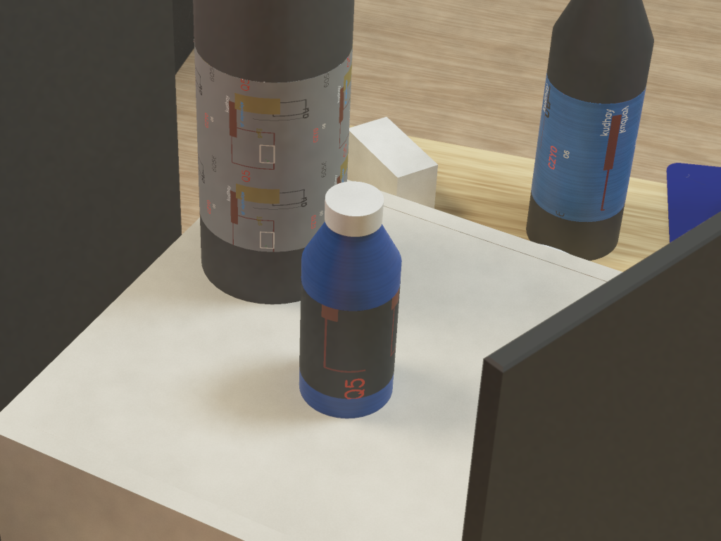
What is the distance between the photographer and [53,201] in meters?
1.21

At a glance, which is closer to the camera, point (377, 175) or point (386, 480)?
point (386, 480)

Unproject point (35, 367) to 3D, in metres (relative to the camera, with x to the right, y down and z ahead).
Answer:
(-0.257, 0.077, 1.236)

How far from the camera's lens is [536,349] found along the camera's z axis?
0.46 meters

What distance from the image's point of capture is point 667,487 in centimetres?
58.7

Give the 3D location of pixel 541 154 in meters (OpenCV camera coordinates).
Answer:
(0.141, -0.091, 1.221)

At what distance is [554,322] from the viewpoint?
1.539 ft

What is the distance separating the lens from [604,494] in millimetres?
549

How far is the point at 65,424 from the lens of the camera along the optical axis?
846 mm

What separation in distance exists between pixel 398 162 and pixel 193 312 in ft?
1.24

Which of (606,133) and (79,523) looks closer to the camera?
(79,523)

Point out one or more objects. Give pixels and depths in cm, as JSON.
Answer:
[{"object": "block", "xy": [391, 162], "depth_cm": 126.1}]

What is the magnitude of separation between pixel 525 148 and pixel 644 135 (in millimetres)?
231

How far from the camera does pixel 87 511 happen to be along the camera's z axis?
2.755 feet

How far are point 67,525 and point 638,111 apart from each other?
0.56 m

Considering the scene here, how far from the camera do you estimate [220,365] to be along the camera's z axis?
888 millimetres

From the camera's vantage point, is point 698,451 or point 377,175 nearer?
point 698,451

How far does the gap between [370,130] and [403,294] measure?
37.5 centimetres
